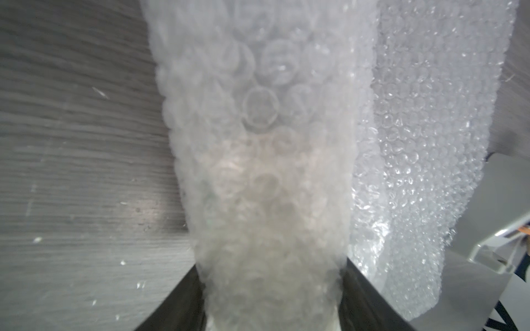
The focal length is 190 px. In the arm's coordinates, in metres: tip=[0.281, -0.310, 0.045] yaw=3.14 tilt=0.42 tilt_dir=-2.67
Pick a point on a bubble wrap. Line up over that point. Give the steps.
Bubble wrap: at (442, 44)
Spot straight below the gripper: (250, 231)
Error right in the image ≈ 0.118 m
Error up in the image ≈ 0.107 m
Image right, in the arm's axes = (cos(yaw), sin(yaw)) = (cos(3.14), sin(3.14)) = (-1.000, 0.002)
Image up, in the arm's axes = (-sin(yaw), cos(yaw)) = (-0.002, -1.000)
Move = error right × image right + error up × image up = 0.118 × (-1.000, 0.002) + 0.107 × (-0.002, -1.000) = (-0.118, -0.107) m
Goal = tip + move = (0.281, -0.310) + (-0.118, -0.107) = (0.163, -0.417) m
Distance to move = √((-0.118)² + (-0.107)²) = 0.159 m
Lined up before the move (within 0.02 m)? 0.159 ≥ 0.02, so no
